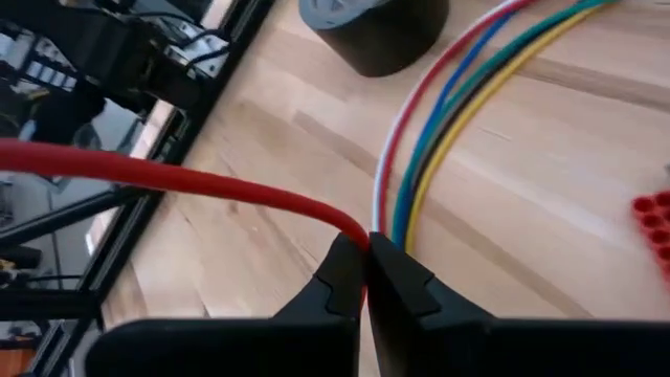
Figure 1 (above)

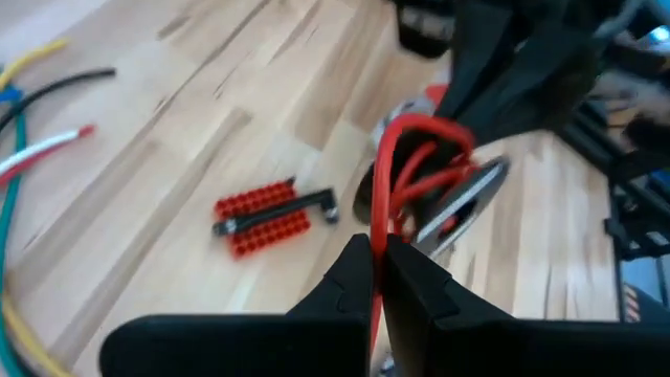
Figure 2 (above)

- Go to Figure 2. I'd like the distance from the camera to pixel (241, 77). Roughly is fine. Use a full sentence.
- Judging by eye, pixel (241, 77) is 0.31 metres from the camera.
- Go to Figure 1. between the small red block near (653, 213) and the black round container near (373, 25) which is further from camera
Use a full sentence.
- Of the small red block near (653, 213) and the black round container near (373, 25), the one farther from the camera is the black round container.
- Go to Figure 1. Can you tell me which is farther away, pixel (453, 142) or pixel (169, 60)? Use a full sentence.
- Of pixel (453, 142) and pixel (169, 60), the one sitting further away is pixel (169, 60).
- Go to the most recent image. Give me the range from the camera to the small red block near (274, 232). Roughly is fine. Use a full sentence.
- The depth of the small red block near (274, 232) is 0.26 metres.
